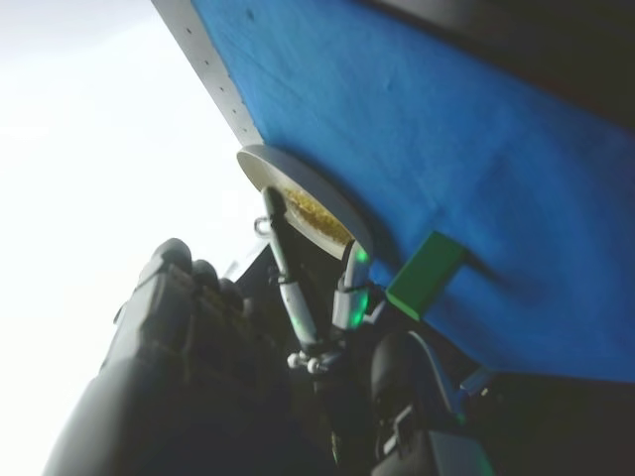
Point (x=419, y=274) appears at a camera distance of 20.8 cm.
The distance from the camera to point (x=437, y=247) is 21.0 cm.
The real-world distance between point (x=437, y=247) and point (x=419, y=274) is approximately 2.0 cm.
